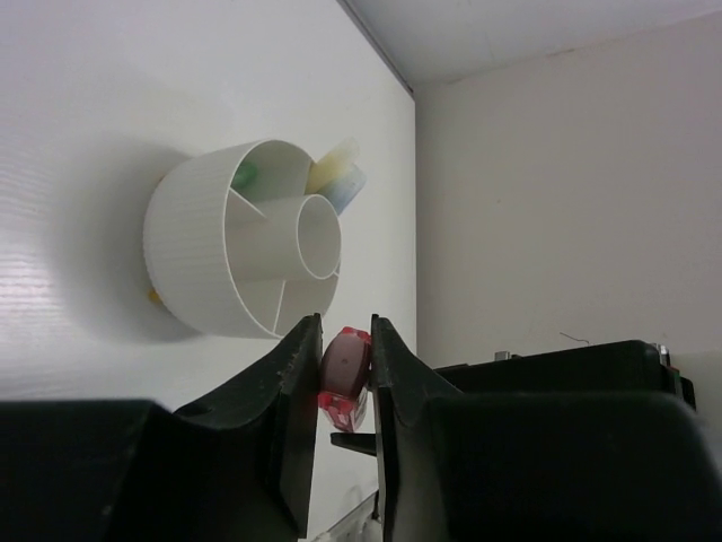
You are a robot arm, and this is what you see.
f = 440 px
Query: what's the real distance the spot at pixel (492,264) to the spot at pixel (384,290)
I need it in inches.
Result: 10.7in
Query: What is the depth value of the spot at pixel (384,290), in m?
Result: 0.717m
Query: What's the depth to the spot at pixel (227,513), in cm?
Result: 6.0cm
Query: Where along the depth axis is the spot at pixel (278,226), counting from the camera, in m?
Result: 0.303m
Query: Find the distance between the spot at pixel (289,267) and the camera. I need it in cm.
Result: 30.7cm
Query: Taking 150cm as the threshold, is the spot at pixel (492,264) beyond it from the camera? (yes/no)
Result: no
